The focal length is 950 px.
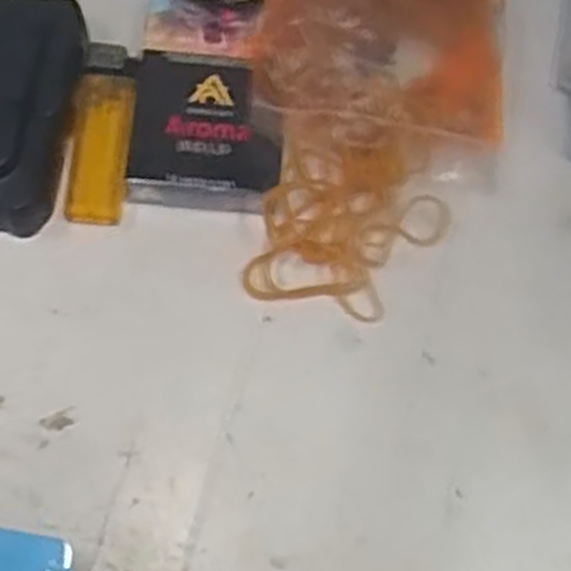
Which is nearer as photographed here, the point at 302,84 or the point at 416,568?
the point at 416,568

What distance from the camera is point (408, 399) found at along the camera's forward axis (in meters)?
0.37

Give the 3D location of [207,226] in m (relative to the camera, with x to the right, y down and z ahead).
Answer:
(-0.032, -0.024, 0.383)

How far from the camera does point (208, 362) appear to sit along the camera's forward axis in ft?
1.19

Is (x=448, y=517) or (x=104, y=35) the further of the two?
(x=104, y=35)

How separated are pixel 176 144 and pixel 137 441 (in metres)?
0.12

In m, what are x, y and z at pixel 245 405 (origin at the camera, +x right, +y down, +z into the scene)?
(-0.015, 0.045, 0.358)

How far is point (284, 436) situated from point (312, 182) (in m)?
0.10

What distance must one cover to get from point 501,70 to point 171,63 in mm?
141

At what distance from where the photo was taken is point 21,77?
374 mm

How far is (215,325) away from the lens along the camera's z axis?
0.37 meters

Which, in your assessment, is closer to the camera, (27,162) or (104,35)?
(27,162)

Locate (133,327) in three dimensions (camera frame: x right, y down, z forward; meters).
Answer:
(-0.059, 0.016, 0.365)

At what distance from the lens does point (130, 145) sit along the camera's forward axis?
1.245 ft

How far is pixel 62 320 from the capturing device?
363 mm

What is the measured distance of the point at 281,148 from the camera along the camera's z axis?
37.6 cm

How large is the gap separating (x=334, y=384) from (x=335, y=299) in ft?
0.11

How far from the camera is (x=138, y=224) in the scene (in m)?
0.38

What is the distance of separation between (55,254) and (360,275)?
0.12m

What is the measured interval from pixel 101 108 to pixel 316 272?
4.45 inches

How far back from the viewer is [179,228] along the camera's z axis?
382 millimetres
